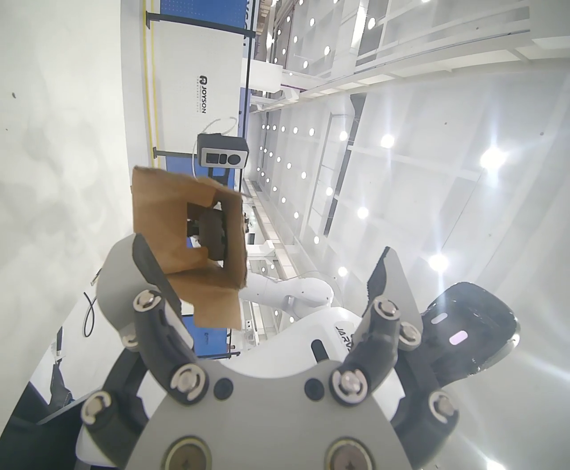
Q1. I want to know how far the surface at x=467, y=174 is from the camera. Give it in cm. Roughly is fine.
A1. Approx. 374 centimeters

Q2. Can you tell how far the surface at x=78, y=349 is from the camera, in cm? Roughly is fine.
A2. Approx. 116 centimeters

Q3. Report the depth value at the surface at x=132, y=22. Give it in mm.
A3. Approx. 1712 millimeters

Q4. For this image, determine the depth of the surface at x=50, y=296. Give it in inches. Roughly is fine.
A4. Approx. 11 inches

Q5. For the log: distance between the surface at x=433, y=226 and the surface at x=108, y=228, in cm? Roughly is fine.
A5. Approx. 498 centimeters

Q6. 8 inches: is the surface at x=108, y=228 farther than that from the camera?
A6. Yes

